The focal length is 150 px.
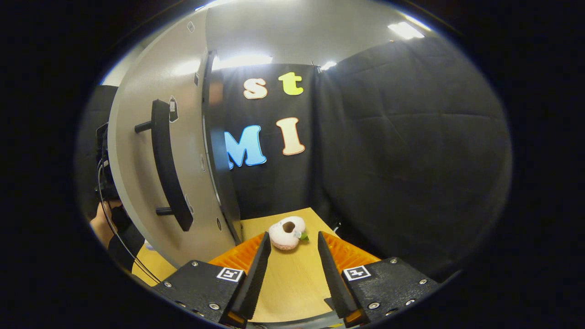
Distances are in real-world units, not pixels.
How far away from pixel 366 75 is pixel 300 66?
664 mm

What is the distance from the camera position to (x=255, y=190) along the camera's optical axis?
91.2cm

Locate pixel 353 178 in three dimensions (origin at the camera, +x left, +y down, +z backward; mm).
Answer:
(-377, 78, -856)

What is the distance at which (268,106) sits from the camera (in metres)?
0.958

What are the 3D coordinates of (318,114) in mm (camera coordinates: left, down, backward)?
(-191, -456, -1016)

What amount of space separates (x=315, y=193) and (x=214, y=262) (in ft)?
3.291

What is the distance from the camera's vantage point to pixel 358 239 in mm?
840

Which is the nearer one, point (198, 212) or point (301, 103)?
point (198, 212)

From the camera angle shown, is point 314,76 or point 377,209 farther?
point 314,76

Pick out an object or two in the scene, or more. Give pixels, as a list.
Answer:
- light wooden tabletop (287, 283)
- small white plush ring toy (286, 232)

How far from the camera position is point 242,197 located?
89.0 centimetres

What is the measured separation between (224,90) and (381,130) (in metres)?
1.112

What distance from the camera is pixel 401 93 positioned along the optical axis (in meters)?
0.482

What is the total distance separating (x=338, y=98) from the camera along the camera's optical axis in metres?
0.876

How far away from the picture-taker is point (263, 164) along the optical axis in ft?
3.052

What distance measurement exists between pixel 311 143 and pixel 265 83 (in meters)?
0.665

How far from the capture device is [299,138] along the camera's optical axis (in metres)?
0.993
